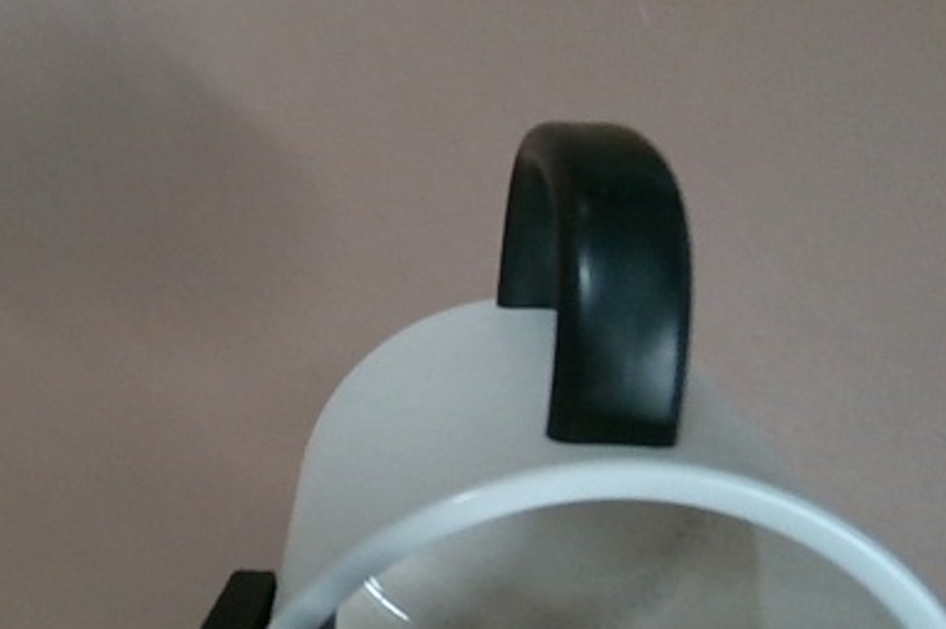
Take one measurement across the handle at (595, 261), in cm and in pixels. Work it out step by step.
Actual span ≈ 4.1 cm
Endpoints: (587, 445), (601, 125)
Span in the image = √((601 − 587)² + (445 − 125)²) = 320 px
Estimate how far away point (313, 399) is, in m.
0.385
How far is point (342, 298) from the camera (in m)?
0.379
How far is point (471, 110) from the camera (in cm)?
37.0
